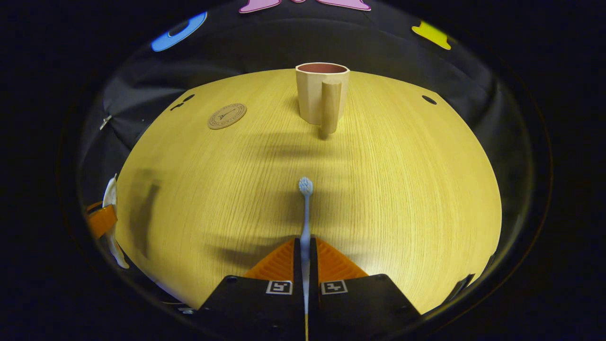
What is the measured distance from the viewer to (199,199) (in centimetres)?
17.4

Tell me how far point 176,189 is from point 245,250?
16.5cm

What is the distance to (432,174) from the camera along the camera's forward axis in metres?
0.167

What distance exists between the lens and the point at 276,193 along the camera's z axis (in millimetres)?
173

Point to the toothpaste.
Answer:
(110, 194)

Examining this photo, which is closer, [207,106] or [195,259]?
[195,259]

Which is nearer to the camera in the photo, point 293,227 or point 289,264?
point 289,264

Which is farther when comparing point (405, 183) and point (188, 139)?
point (188, 139)

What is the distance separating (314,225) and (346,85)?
21.4 centimetres

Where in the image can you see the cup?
[322, 92]

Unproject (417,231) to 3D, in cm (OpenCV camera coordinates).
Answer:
(13.7, 7.7, 13.2)

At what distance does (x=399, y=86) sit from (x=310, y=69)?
1.092 ft

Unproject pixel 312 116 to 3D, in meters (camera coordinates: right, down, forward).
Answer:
(0.015, -0.102, 0.217)

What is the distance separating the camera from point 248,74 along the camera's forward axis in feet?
1.358

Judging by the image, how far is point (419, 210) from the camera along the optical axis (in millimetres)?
144

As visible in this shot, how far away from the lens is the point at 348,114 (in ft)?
0.791

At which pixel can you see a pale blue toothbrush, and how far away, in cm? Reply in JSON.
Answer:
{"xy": [305, 208], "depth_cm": 15.8}

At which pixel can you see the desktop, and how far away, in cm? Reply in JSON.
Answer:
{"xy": [402, 180], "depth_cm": 16.8}

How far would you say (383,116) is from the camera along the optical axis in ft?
0.778

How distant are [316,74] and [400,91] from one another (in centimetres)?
33.1

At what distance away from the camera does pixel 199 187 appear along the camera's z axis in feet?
0.603
